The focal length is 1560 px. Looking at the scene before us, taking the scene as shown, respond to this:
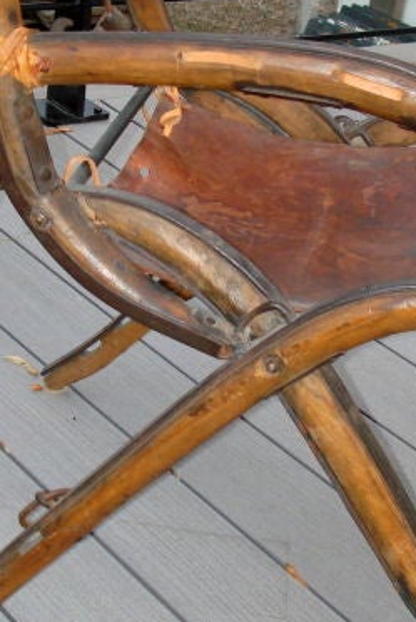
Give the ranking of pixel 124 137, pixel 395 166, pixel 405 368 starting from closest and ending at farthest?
1. pixel 395 166
2. pixel 405 368
3. pixel 124 137

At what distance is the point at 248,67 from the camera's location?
1.34m

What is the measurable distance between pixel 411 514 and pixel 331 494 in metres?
0.48

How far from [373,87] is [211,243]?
0.75ft

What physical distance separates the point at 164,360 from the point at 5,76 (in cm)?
91

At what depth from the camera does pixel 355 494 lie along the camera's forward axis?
1.50 metres

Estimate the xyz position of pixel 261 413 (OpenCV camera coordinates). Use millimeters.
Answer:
(72, 138, 2125)

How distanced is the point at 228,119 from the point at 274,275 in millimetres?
366

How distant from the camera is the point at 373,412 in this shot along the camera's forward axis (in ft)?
7.08

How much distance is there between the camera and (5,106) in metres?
1.37

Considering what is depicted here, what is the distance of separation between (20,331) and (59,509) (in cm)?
72

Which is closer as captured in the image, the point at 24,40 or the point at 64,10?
the point at 24,40

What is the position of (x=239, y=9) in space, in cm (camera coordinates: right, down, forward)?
(13, -120, 615)

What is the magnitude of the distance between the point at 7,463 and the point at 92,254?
576mm

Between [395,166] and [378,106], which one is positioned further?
[395,166]

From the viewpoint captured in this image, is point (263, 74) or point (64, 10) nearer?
point (263, 74)

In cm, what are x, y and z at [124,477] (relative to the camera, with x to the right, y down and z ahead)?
(-8, 16, 150)

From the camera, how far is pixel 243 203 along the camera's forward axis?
1.69 meters

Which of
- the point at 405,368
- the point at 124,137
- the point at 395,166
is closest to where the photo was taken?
the point at 395,166

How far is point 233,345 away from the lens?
1446mm

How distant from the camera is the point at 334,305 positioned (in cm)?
135

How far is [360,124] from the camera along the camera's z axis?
6.34 ft

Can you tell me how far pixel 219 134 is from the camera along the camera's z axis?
1.81m
